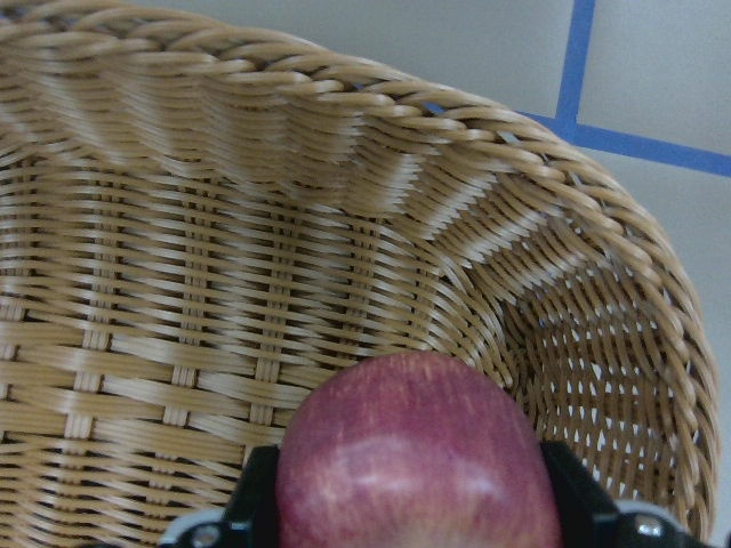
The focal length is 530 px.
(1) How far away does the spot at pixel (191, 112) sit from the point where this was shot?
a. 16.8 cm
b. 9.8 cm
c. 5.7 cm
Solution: a. 16.8 cm
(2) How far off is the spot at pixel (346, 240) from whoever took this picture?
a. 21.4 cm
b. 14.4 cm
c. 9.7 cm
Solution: a. 21.4 cm
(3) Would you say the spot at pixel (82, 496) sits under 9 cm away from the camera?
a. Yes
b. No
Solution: b. No
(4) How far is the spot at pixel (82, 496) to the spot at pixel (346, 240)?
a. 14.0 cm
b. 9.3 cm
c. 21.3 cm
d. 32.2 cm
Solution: a. 14.0 cm
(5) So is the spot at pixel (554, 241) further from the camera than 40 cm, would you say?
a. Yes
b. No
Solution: b. No
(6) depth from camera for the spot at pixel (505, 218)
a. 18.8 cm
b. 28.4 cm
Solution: a. 18.8 cm
